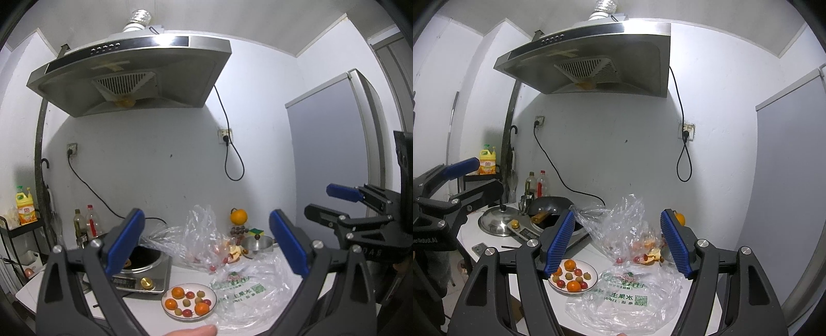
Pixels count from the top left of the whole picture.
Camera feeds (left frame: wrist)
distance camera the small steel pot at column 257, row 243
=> Roughly 668 mm
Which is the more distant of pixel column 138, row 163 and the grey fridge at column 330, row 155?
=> Pixel column 138, row 163
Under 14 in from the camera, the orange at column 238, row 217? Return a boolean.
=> False
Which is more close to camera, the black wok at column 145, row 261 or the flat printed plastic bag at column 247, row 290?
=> The flat printed plastic bag
